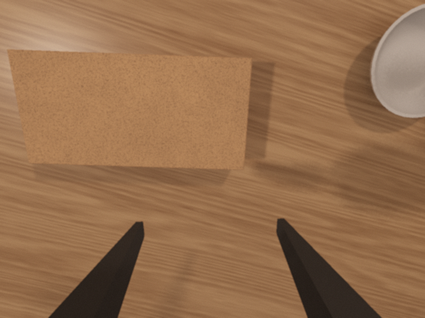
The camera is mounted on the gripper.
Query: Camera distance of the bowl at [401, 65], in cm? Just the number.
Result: 26.3
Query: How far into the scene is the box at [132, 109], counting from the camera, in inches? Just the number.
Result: 9.2
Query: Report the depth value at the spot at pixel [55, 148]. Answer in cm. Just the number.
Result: 24.5
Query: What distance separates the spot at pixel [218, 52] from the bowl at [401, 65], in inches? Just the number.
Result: 7.4
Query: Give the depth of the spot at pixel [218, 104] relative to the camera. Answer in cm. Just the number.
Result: 23.3
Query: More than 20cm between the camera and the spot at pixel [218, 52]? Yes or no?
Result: Yes
